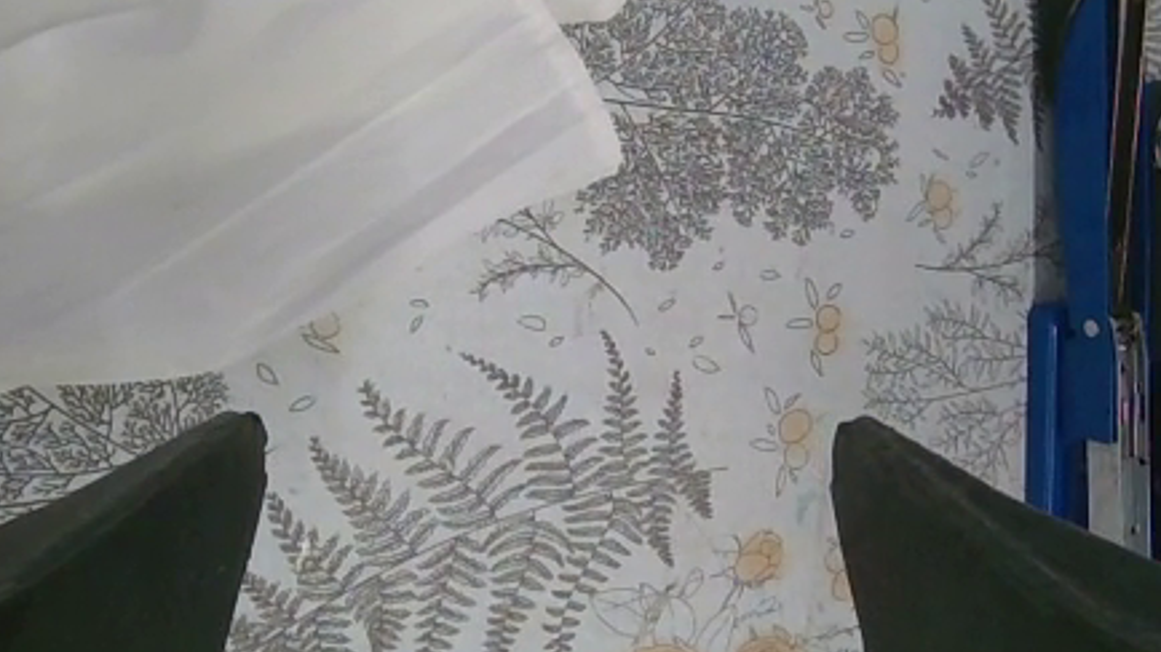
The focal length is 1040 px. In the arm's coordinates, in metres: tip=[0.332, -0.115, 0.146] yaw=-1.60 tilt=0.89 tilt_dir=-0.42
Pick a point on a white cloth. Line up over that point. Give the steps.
White cloth: at (137, 4)
Spot straight below the gripper: (325, 336)
Error right in the image ≈ -0.046 m
Error up in the image ≈ 0.076 m
Image right, in the arm's axes = (cos(yaw), sin(yaw)) = (cos(-1.60), sin(-1.60)) = (-0.029, -1.000)
Image up, in the arm's axes = (-sin(yaw), cos(yaw)) = (1.000, -0.029)
Move = error right × image right + error up × image up = -0.046 × (-0.029, -1.000) + 0.076 × (1.000, -0.029) = (0.077, 0.044) m
Target = tip + move = (0.332, -0.115) + (0.077, 0.044) = (0.409, -0.071) m
Length of the move = √(0.077² + 0.044²) = 0.089 m
Lined up to begin with (within 0.02 m)? 0.089 ≥ 0.02, so no
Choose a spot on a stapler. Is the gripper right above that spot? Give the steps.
Stapler: at (1130, 351)
Spot straight below the gripper: (325, 336)
Error right in the image ≈ 0.271 m
Error up in the image ≈ -0.013 m
Image right, in the arm's axes = (cos(yaw), sin(yaw)) = (cos(-1.60), sin(-1.60)) = (-0.029, -1.000)
Image up, in the arm's axes = (-sin(yaw), cos(yaw)) = (1.000, -0.029)
Move = error right × image right + error up × image up = 0.271 × (-0.029, -1.000) + (-0.013) × (1.000, -0.029) = (-0.021, -0.271) m
Target = tip + move = (0.332, -0.115) + (-0.021, -0.271) = (0.311, -0.386) m
Length of the move = √((-0.021)² + (-0.271)²) = 0.272 m
Lined up (within 0.02 m)? 0.272 ≥ 0.02, so no
